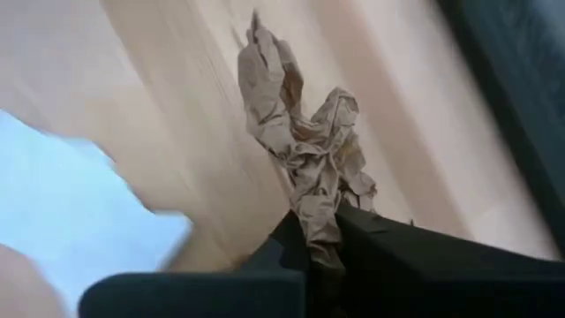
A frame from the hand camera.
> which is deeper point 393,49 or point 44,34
Point 393,49 sits farther back.
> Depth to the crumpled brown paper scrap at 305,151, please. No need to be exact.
It's roughly 0.09m from the lens.
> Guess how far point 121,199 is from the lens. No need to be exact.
The depth is 0.14m.
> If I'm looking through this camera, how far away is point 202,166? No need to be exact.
0.15m from the camera.
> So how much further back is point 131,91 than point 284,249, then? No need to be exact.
It's 0.08m deeper.
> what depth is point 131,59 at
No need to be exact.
That's 0.15m.
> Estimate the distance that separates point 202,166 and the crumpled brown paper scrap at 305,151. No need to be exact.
Around 0.08m.
